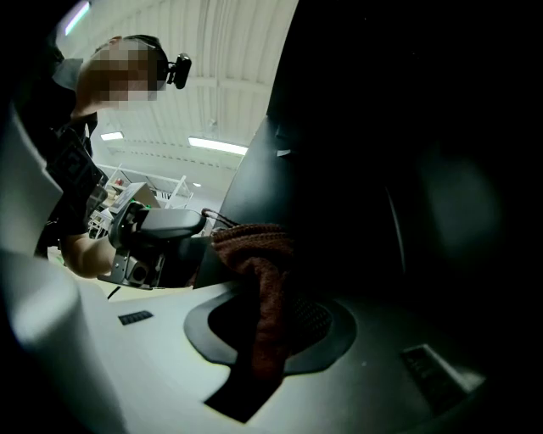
Between the point at <269, 115> and the brown cloth at <271, 305>, how far is it?
35.4cm
Please compute the straight-line distance between the point at <239, 185> and the point at <246, 263>.
10.3cm
Checking: how far is the point at <246, 263> from my camera right now?
10.0cm
Which object, the brown cloth at <271, 305> or the point at <183, 136>, has more distance to the camera?
The point at <183, 136>
What's the distance from my viewpoint to the point at <269, 115>?
26.2cm
Give me the range from the camera to the point at <270, 123>.
24.8cm
